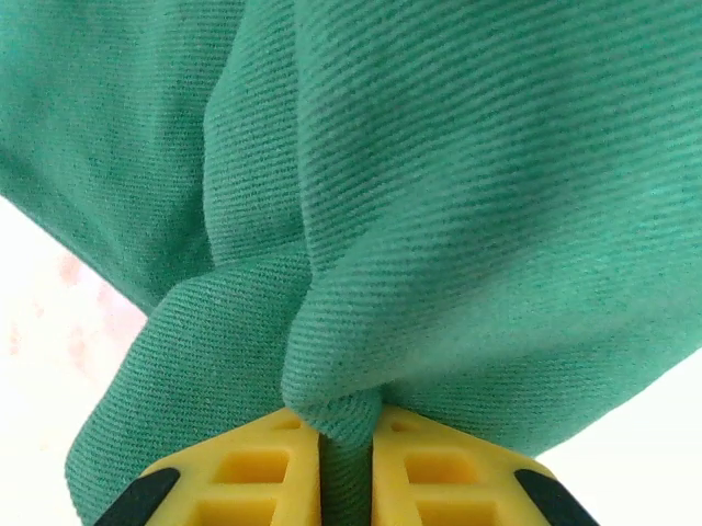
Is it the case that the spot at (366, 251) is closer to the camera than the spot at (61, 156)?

Yes

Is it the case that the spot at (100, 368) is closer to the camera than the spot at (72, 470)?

No

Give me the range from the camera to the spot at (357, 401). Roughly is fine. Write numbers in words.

Seven centimetres

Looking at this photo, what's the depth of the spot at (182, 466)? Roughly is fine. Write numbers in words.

Six centimetres

